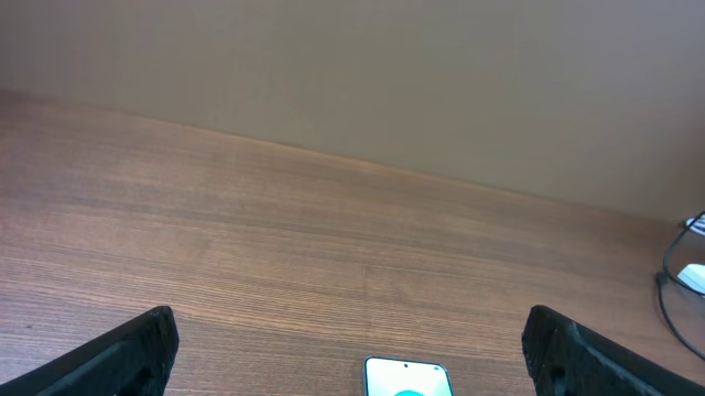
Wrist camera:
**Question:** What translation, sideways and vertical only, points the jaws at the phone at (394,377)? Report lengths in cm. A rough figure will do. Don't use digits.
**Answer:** right three centimetres / down seventeen centimetres

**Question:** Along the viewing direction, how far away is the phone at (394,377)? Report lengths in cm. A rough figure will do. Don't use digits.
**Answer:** twenty-seven centimetres

